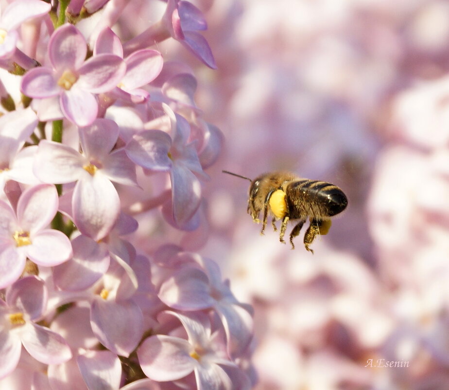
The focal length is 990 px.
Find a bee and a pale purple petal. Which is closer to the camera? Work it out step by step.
Bee: pixel (294, 203), depth ≈ 13.8 cm
Pale purple petal: pixel (95, 206), depth ≈ 11.3 cm
Compare the depths: 11.3 < 13.8
Closer to the camera: pale purple petal
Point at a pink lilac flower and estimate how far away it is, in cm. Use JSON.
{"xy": [173, 162], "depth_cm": 12.2}
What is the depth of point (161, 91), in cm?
13.1
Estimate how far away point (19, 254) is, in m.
0.112
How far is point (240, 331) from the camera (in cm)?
12.9
